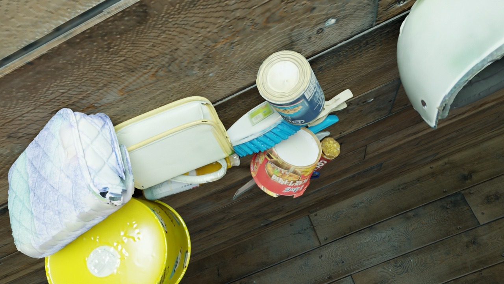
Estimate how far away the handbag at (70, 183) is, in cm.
46.0
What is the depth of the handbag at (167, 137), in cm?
55.6
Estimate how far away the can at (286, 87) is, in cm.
51.6
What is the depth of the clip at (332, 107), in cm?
70.1
